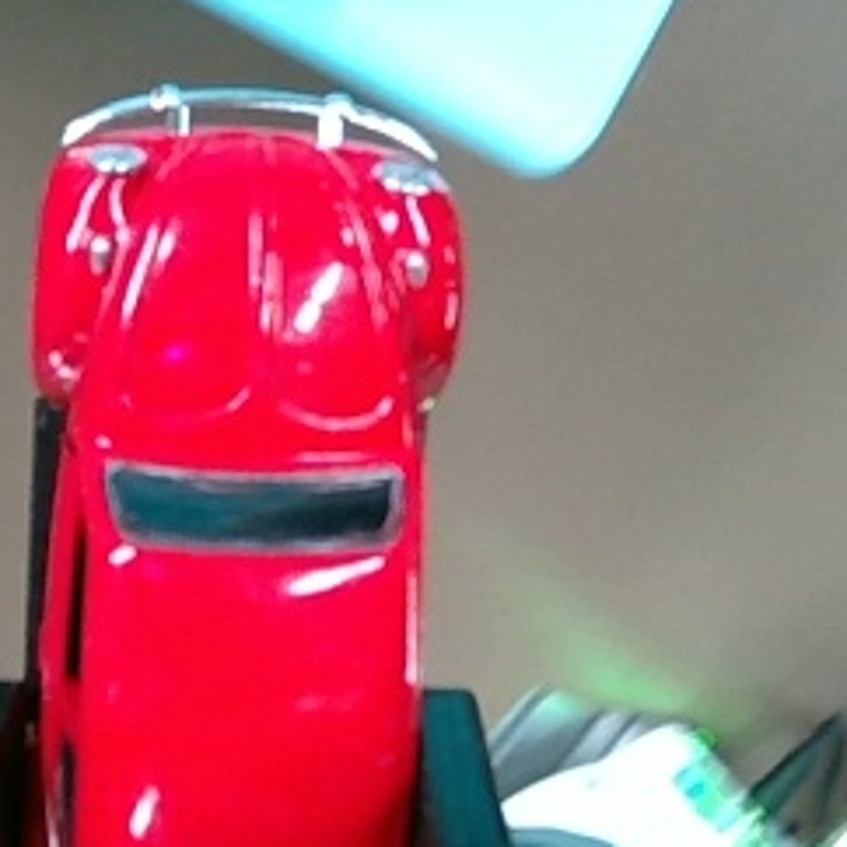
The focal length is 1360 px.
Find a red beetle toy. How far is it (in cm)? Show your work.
Position in the image: (246, 288)
Edge pixels: (36, 554), (417, 578)
Size in pixels = sqrt((417 - 36)^2 + (578 - 554)^2) = 382 px
Physical size ≈ 3.8 cm
Depth = focal length * physical size / size in pixels = 1360 * 3.8 / 382 = 13.5 cm
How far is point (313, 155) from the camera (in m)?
0.141
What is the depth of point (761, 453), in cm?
58.5
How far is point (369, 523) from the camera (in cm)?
13.2
